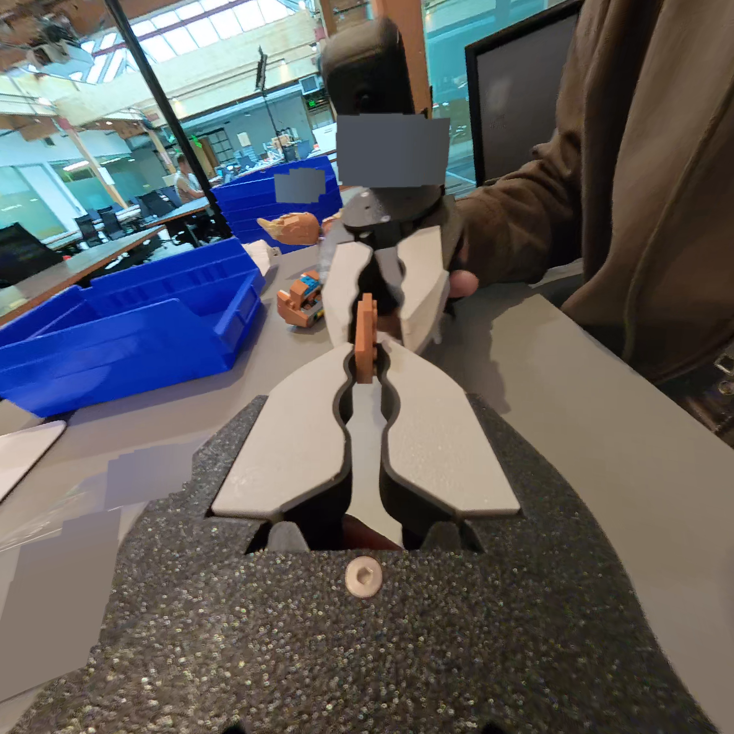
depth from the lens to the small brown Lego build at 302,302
37.4 cm
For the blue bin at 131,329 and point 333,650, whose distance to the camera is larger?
The blue bin at 131,329
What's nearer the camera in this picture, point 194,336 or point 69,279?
Point 194,336
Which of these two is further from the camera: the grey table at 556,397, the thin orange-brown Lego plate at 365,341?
The grey table
